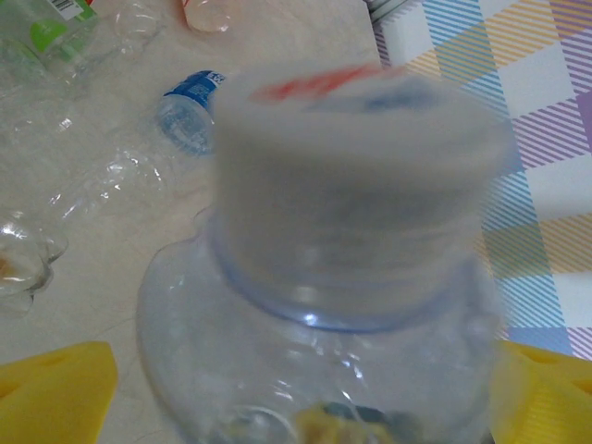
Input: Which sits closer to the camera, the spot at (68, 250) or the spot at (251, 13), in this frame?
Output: The spot at (68, 250)
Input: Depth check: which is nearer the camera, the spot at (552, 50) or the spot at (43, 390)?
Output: The spot at (43, 390)
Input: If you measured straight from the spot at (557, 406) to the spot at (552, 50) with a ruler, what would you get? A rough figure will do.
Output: 0.67 m
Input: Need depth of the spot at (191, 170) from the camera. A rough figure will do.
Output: 0.35 m
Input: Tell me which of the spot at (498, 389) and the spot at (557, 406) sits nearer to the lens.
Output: The spot at (557, 406)
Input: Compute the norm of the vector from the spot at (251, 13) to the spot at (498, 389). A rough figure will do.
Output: 0.48 m
